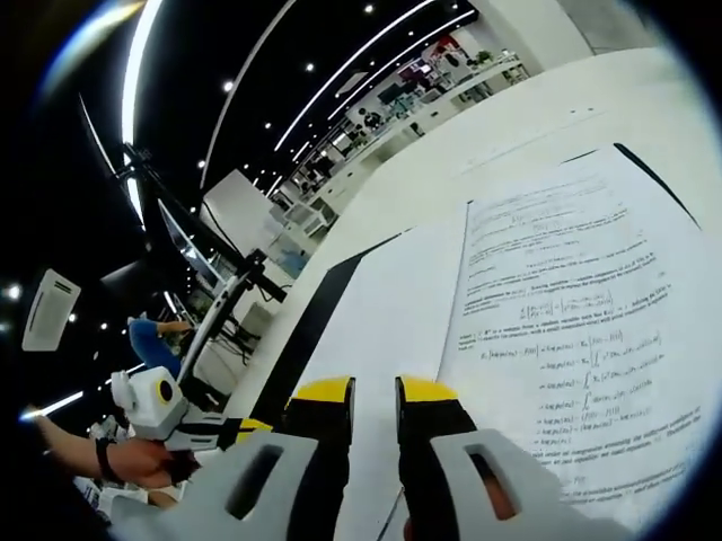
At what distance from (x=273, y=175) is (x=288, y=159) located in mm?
504

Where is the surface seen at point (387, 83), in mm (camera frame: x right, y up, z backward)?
(405, 4390, -4138)

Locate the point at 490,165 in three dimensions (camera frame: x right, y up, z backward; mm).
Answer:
(166, 153, -274)

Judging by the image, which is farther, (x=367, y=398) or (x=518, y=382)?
(x=367, y=398)

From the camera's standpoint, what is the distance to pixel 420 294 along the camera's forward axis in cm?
19.7

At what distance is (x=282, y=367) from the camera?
0.31 m

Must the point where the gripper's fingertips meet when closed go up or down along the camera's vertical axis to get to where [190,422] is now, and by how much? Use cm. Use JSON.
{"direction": "down", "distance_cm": 10.5}

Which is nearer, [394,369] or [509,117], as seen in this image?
[394,369]

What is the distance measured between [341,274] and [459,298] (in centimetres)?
25.5

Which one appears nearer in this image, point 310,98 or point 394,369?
point 394,369

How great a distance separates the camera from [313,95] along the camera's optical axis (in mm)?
3934

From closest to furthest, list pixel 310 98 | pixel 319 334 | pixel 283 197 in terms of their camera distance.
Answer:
1. pixel 319 334
2. pixel 310 98
3. pixel 283 197

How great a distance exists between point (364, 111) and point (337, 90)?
925 mm

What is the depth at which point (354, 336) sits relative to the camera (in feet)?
0.75

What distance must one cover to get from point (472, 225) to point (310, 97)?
551.9 cm

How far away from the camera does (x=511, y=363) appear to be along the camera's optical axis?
0.10m

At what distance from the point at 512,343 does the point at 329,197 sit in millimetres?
2872

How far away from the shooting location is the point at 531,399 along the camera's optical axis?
3.08 inches

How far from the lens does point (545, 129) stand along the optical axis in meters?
0.22

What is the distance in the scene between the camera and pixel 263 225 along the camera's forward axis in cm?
407.0

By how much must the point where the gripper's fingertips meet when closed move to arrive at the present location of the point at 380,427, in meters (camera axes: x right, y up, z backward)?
(0.003, -0.034, -0.003)

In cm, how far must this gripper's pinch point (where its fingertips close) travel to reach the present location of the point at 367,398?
4.1

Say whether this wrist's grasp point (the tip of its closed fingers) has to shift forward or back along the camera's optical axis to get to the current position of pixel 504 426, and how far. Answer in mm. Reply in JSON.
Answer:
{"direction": "back", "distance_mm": 47}

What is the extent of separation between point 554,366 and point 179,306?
5.050 feet

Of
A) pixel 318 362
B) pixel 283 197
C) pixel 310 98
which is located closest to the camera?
pixel 318 362

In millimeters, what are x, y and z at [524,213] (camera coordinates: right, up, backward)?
(125, 51, -159)

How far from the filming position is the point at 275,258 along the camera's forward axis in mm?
4085
